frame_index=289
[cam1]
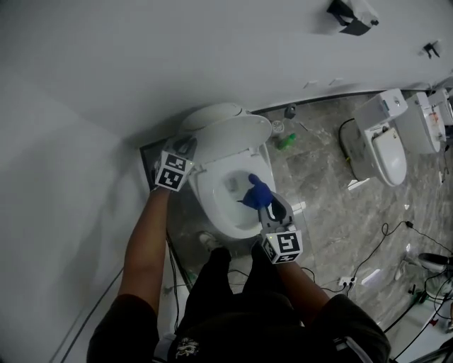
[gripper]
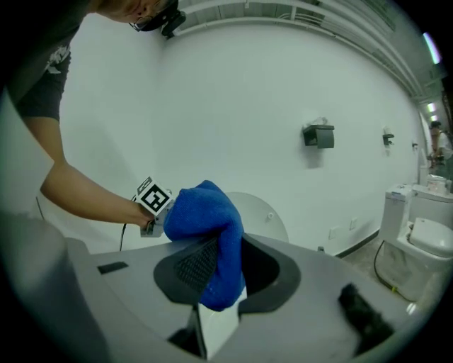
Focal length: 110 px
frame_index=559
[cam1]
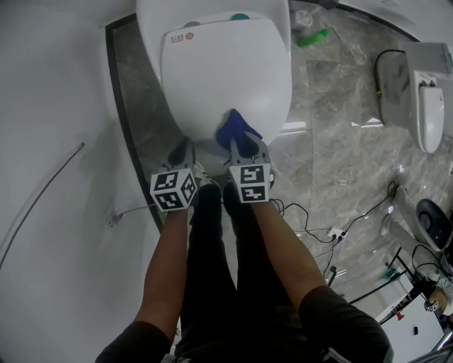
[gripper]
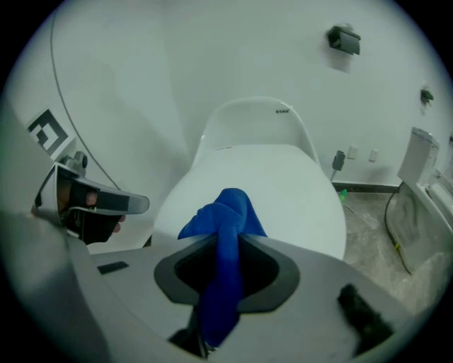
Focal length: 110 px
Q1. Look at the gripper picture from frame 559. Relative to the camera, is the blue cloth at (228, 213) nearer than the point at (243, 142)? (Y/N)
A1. Y

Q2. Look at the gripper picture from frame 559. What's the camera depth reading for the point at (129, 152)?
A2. 16.8 inches

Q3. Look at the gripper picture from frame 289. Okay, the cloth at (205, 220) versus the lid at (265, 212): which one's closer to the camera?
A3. the cloth

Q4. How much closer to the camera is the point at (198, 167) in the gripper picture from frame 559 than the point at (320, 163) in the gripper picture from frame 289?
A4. 9.5 inches

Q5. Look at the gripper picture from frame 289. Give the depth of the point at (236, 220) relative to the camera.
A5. 3.8 inches

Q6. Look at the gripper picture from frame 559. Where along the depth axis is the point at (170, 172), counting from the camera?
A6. 28.0 inches

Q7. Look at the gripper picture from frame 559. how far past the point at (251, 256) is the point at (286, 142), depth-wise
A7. 10.8 inches

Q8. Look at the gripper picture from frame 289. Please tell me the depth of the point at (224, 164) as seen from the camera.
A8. 25.3 inches

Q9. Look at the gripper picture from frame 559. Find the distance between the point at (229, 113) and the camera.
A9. 14.8 inches

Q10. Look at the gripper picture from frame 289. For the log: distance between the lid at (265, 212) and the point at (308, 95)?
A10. 33.3 inches

